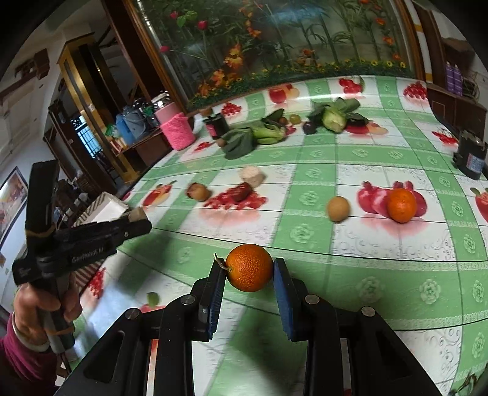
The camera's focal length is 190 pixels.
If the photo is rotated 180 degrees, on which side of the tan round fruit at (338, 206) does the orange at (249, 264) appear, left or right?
Right
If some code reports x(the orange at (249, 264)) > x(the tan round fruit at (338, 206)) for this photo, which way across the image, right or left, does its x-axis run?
Left
